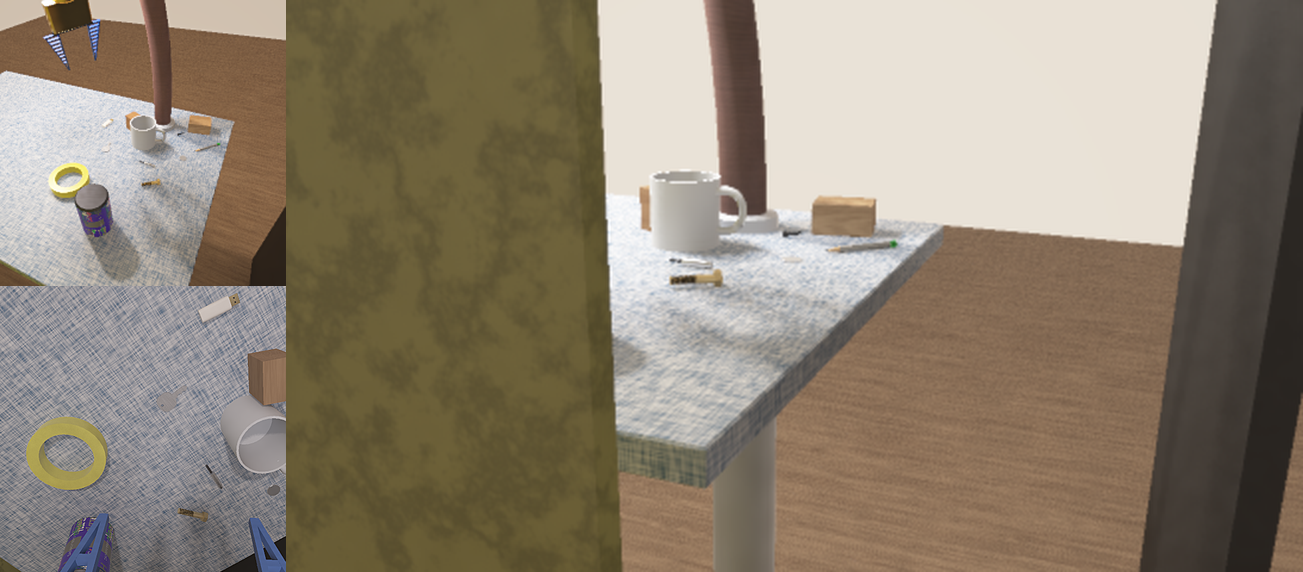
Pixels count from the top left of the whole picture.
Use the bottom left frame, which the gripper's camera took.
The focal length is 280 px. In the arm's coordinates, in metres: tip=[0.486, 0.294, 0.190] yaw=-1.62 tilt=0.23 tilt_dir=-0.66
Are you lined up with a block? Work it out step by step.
Block: pixel (272, 376)
Where the gripper would land: (155, 377)
Gap right in the picture ≈ 0.142 m
Gap up in the picture ≈ 0.013 m
Picture right, in the arm's axes = (cos(yaw), sin(yaw)) = (cos(-1.62), sin(-1.62)) = (-0.049, -0.999)
Picture up, in the arm's axes = (-sin(yaw), cos(yaw)) = (0.999, -0.049)
Move = gap right × picture right + gap up × picture up = 0.142 × (-0.049, -0.999) + 0.013 × (0.999, -0.049) = (0.006, -0.142) m
New position = tip + move = (0.486, 0.294) + (0.006, -0.142) = (0.492, 0.152) m
Length of the move = √(0.006² + (-0.142)²) = 0.142 m
Lined up (within 0.02 m)? 0.142 ≥ 0.02, so no
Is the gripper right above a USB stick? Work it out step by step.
USB stick: pixel (218, 307)
Where the gripper would land: (155, 377)
Gap right in the picture ≈ 0.080 m
Gap up in the picture ≈ 0.090 m
Picture right, in the arm's axes = (cos(yaw), sin(yaw)) = (cos(-1.62), sin(-1.62)) = (-0.049, -0.999)
Picture up, in the arm's axes = (-sin(yaw), cos(yaw)) = (0.999, -0.049)
Move = gap right × picture right + gap up × picture up = 0.080 × (-0.049, -0.999) + 0.090 × (0.999, -0.049) = (0.086, -0.084) m
New position = tip + move = (0.486, 0.294) + (0.086, -0.084) = (0.572, 0.210) m
Length of the move = √(0.086² + (-0.084)²) = 0.120 m
Lined up (within 0.02 m)? 0.120 ≥ 0.02, so no
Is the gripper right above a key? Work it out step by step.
Key: pixel (169, 399)
Where the gripper would land: (155, 377)
Gap right in the picture ≈ 0.019 m
Gap up in the picture ≈ -0.031 m
Picture right, in the arm's axes = (cos(yaw), sin(yaw)) = (cos(-1.62), sin(-1.62)) = (-0.049, -0.999)
Picture up, in the arm's axes = (-sin(yaw), cos(yaw)) = (0.999, -0.049)
Move = gap right × picture right + gap up × picture up = 0.019 × (-0.049, -0.999) + (-0.031) × (0.999, -0.049) = (-0.032, -0.017) m
New position = tip + move = (0.486, 0.294) + (-0.032, -0.017) = (0.454, 0.277) m
Length of the move = √((-0.032)² + (-0.017)²) = 0.036 m
Lined up (within 0.02 m)? 0.036 ≥ 0.02, so no
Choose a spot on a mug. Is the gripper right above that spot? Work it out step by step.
Mug: pixel (262, 438)
Where the gripper would land: (155, 377)
Gap right in the picture ≈ 0.165 m
Gap up in the picture ≈ -0.097 m
Picture right, in the arm's axes = (cos(yaw), sin(yaw)) = (cos(-1.62), sin(-1.62)) = (-0.049, -0.999)
Picture up, in the arm's axes = (-sin(yaw), cos(yaw)) = (0.999, -0.049)
Move = gap right × picture right + gap up × picture up = 0.165 × (-0.049, -0.999) + (-0.097) × (0.999, -0.049) = (-0.105, -0.160) m
New position = tip + move = (0.486, 0.294) + (-0.105, -0.160) = (0.381, 0.134) m
Length of the move = √((-0.105)² + (-0.160)²) = 0.191 m
Lined up (within 0.02 m)? 0.191 ≥ 0.02, so no
